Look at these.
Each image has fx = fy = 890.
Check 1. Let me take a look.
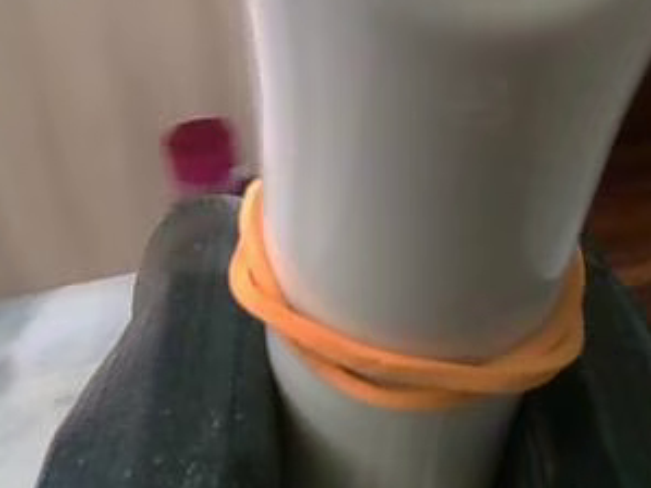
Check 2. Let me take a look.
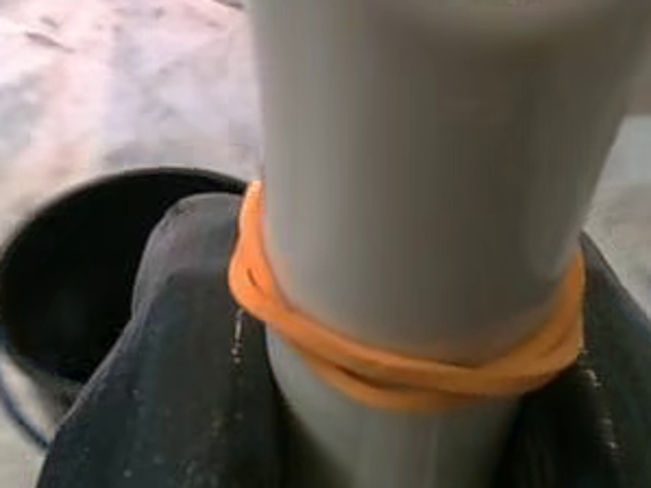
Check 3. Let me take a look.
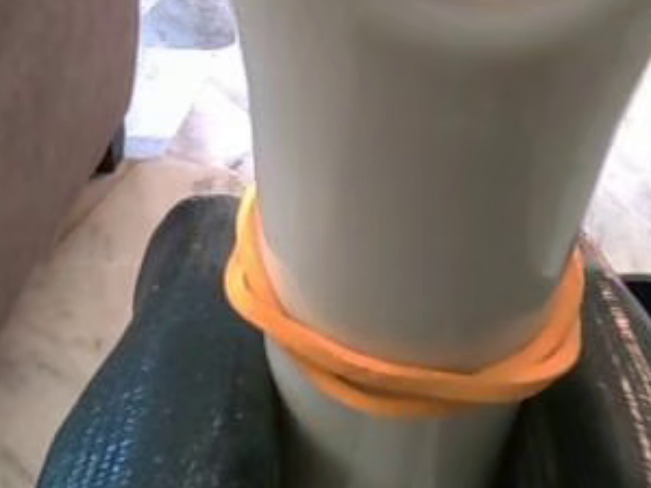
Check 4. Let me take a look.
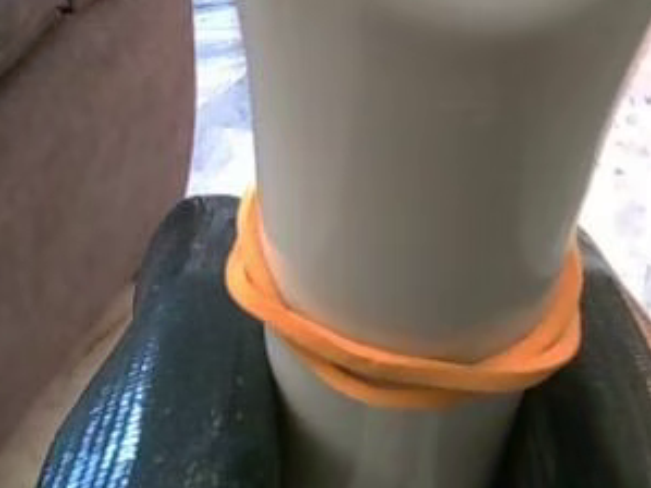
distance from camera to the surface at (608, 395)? From the lens, the surface at (608, 395) is about 0.063 m away.
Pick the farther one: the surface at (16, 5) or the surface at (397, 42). Between the surface at (16, 5) and the surface at (397, 42), the object deeper in the scene is the surface at (16, 5).
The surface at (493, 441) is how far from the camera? From where the picture was taken, the surface at (493, 441) is about 0.069 m away.
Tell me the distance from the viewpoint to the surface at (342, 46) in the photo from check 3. The depth at the surface at (342, 46) in the photo from check 3 is 0.061 m.
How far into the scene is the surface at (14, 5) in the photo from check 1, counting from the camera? From the lens, the surface at (14, 5) in the photo from check 1 is about 0.965 m away.
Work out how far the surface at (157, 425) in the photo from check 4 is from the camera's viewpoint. Measured from the camera, the surface at (157, 425) in the photo from check 4 is 0.062 m away.
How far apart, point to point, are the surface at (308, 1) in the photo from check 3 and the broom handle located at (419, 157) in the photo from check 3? The distance of the surface at (308, 1) in the photo from check 3 from the broom handle located at (419, 157) in the photo from check 3 is about 0.015 m.
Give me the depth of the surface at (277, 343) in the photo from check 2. Seen from the camera, the surface at (277, 343) in the photo from check 2 lies at a depth of 0.065 m.
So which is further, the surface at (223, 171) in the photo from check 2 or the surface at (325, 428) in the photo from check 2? As for the surface at (223, 171) in the photo from check 2 and the surface at (325, 428) in the photo from check 2, the farther away is the surface at (223, 171) in the photo from check 2.
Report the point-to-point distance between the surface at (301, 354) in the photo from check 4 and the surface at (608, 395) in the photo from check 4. The vector from the surface at (301, 354) in the photo from check 4 to the surface at (608, 395) in the photo from check 4 has a length of 0.021 m.
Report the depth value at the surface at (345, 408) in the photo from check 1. The distance between the lens and the surface at (345, 408) in the photo from check 1 is 0.063 m.
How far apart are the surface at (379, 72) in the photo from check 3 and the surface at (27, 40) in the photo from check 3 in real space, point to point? The distance of the surface at (379, 72) in the photo from check 3 from the surface at (27, 40) in the photo from check 3 is about 0.941 m.
